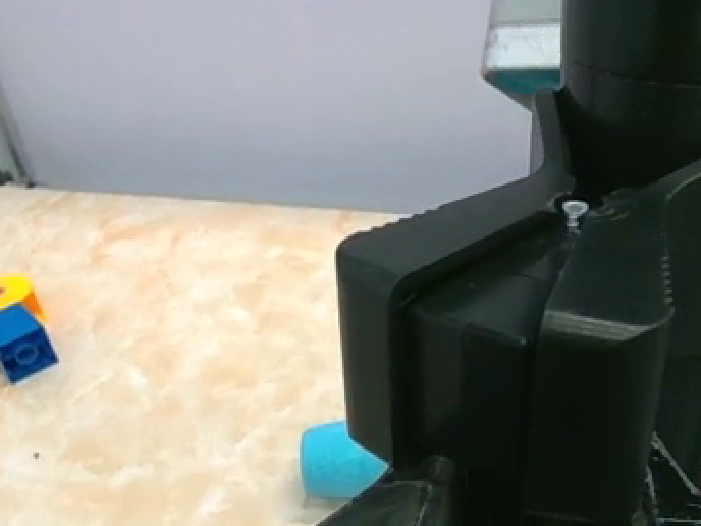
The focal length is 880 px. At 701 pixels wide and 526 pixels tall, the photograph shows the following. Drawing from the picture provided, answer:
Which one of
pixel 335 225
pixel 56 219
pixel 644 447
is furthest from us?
pixel 56 219

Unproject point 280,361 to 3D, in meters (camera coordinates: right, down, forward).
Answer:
(-0.044, 0.066, 0.607)

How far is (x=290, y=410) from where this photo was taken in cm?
56.7

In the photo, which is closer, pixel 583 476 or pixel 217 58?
pixel 583 476

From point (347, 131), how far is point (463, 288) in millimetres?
708

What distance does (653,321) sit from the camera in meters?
0.087

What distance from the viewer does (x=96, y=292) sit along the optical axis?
70.1 cm

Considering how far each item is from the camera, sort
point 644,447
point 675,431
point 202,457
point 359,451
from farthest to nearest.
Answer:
point 202,457, point 359,451, point 675,431, point 644,447

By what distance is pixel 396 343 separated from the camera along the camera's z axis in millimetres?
101

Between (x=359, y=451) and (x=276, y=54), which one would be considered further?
(x=276, y=54)

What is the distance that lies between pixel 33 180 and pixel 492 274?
88.8 cm

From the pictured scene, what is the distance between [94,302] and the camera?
2.267 feet

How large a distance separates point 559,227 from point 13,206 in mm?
774

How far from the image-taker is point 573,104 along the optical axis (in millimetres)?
130

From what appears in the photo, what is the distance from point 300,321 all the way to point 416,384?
0.540m

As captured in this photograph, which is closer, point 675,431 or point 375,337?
point 375,337

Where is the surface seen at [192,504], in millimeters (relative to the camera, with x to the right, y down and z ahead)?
(-87, 136, 515)

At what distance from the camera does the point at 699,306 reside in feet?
0.419

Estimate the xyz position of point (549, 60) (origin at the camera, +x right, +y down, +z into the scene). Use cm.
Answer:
(3.8, -3.9, 16.9)

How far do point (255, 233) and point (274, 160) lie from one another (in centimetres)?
11.8

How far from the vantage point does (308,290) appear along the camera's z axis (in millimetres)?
671

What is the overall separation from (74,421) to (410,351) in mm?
523

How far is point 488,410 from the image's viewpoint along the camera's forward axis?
97 mm
